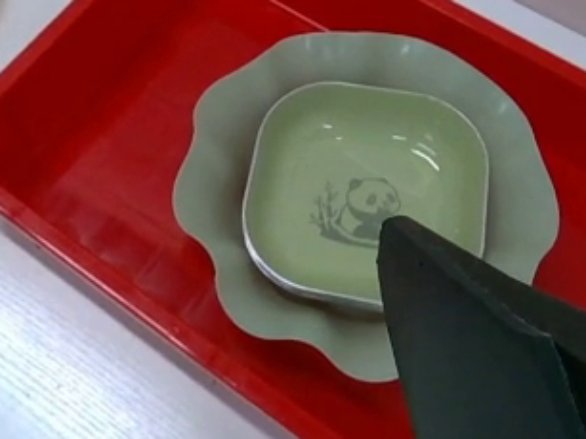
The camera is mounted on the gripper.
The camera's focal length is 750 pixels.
In camera coordinates, the pale green scalloped dish near column 220, row 161 has a depth of 46.7 cm.
From where the picture was taken, the bin near column 77, row 94 is about 51.3 cm away.
The depth at the surface at column 382, row 178 is 50.8 cm.
